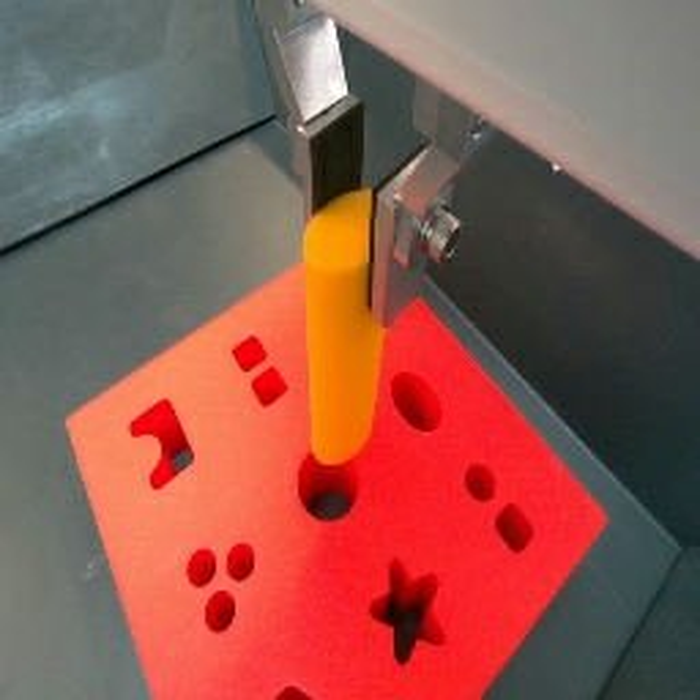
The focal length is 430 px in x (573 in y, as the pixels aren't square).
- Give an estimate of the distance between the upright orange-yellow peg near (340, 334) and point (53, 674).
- around 234 millimeters
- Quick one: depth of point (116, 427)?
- around 258 millimeters
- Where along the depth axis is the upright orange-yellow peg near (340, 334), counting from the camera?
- around 156 millimeters
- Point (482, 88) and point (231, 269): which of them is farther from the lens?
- point (231, 269)
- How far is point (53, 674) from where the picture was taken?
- around 241 millimeters
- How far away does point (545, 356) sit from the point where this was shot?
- around 320 millimeters
